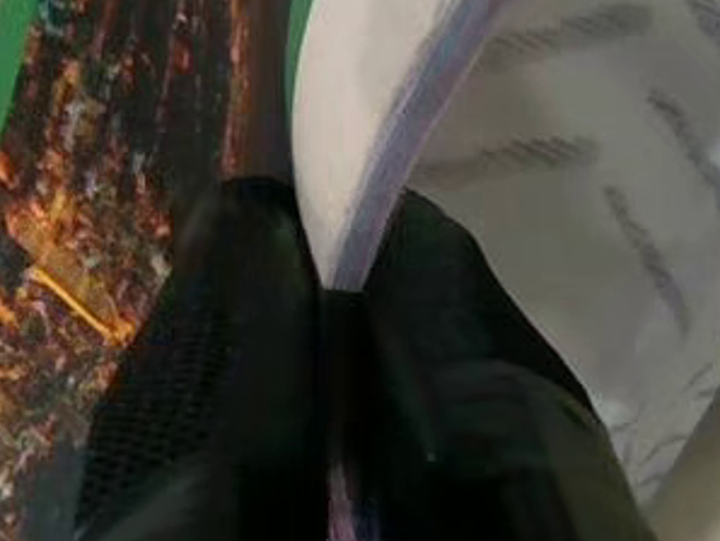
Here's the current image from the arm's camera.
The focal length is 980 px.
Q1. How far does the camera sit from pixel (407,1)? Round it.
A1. 8 centimetres

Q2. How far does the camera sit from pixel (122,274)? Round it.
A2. 13 centimetres

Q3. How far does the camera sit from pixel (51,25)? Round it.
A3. 13 centimetres

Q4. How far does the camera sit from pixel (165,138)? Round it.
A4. 12 centimetres

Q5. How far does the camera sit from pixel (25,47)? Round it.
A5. 13 centimetres

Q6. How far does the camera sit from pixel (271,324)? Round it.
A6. 7 centimetres

